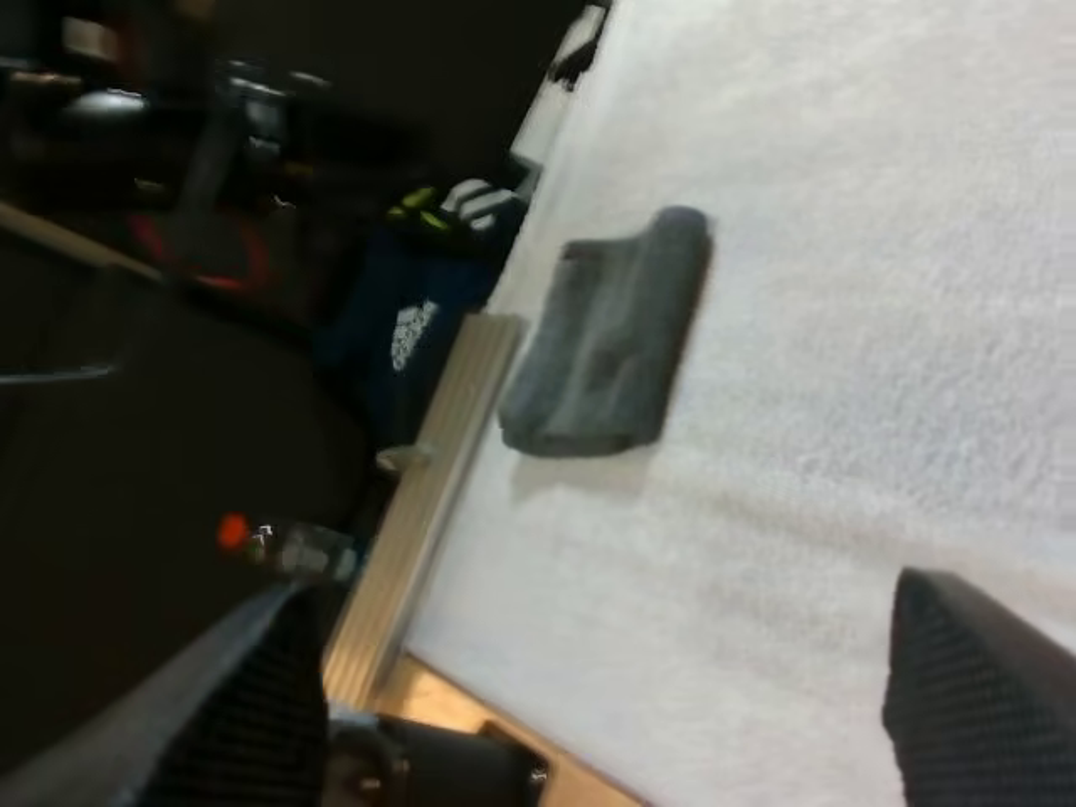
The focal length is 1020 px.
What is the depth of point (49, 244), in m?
1.272
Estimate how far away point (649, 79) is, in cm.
76.9
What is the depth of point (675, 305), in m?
0.612
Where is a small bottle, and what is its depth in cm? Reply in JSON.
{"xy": [305, 550], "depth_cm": 130.9}
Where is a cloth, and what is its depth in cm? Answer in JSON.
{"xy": [669, 606], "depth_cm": 53.5}
